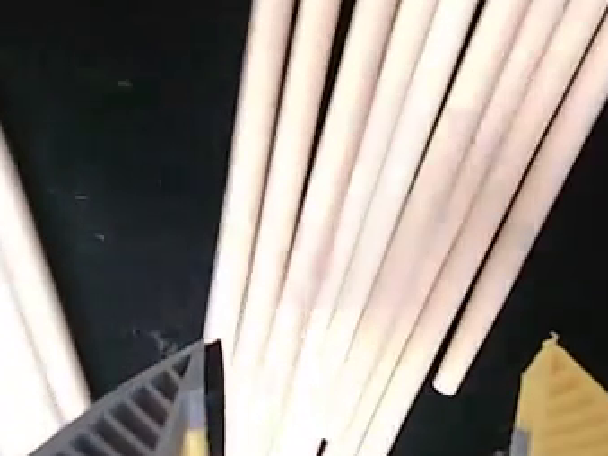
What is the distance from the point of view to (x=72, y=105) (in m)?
0.130

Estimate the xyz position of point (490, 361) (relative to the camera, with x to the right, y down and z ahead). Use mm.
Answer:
(34, 24, 150)

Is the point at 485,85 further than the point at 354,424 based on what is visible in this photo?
No

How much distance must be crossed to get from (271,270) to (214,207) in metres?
0.015

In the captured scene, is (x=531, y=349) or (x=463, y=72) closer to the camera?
(x=463, y=72)

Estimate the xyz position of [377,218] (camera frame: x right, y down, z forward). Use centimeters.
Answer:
(1.2, -0.2, 13.6)

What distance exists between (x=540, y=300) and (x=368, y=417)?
37mm

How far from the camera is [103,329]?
5.71 inches

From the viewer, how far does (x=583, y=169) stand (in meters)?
0.136

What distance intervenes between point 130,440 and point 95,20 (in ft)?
0.213

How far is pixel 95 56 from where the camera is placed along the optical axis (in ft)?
0.418

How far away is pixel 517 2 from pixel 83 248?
0.263ft

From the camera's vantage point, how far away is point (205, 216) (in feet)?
0.452

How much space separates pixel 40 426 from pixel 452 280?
7.9cm

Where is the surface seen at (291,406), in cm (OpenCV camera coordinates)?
(-0.2, 3.3, 15.0)

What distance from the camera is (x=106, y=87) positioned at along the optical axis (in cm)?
12.9

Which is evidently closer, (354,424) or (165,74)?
(165,74)

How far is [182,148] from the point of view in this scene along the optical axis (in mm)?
133

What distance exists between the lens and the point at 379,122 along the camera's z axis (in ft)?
0.427

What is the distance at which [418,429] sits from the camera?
155 millimetres
